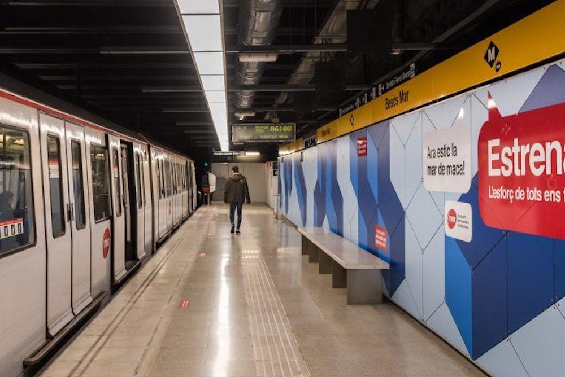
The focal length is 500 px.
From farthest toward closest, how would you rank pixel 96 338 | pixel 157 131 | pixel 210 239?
pixel 157 131 → pixel 210 239 → pixel 96 338

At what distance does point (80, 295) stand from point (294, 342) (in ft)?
7.02

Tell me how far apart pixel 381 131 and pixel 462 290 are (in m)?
2.50

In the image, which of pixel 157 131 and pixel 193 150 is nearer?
pixel 157 131

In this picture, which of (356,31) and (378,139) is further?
(378,139)

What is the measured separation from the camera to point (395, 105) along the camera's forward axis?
17.7 ft

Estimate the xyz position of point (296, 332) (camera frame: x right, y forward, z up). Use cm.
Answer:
(12, 450, -128)

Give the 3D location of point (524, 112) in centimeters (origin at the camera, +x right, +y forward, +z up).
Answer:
(145, 311, 46)

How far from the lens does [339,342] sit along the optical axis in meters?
4.27

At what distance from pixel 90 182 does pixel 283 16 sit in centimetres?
362

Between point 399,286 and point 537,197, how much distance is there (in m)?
2.59

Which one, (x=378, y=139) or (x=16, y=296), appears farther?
(x=378, y=139)

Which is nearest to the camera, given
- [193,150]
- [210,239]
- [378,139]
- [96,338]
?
[96,338]

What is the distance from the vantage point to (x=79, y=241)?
463 cm

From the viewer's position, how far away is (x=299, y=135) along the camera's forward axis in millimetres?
13657

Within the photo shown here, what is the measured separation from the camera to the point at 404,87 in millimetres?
5148

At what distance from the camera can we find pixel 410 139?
501 cm

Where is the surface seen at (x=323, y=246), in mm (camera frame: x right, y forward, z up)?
(530, 6668, -766)

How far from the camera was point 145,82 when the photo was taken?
9.68 metres

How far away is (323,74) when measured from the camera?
593 cm

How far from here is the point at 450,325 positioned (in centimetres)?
415

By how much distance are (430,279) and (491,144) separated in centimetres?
155

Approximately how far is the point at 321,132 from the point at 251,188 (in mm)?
17069
